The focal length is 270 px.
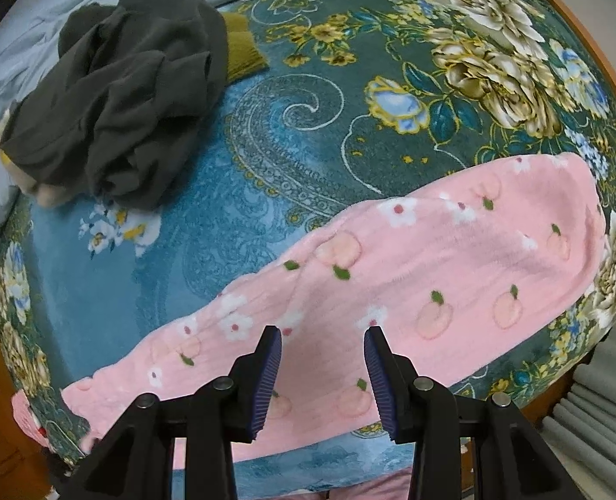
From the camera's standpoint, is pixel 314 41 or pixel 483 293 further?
pixel 314 41

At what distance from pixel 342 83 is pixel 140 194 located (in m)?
0.282

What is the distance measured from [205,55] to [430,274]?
32.7 cm

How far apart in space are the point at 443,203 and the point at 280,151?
189 mm

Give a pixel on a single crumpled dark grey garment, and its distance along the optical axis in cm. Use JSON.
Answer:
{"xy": [119, 87], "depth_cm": 19.6}

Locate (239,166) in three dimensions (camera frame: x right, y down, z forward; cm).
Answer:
(-8.3, -10.1, 30.6)

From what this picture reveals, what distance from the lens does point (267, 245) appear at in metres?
0.300

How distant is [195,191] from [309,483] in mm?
423

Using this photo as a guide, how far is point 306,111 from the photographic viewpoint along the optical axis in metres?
0.298

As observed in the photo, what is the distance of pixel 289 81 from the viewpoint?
299 millimetres

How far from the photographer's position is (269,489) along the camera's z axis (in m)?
0.277

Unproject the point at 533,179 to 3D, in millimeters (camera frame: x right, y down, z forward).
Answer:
(270, -89, 232)

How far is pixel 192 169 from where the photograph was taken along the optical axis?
1.022 ft

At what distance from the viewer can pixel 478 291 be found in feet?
0.777

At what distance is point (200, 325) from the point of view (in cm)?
25.0

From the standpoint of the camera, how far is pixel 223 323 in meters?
0.246

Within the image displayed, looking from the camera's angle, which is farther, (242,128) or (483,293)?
(242,128)
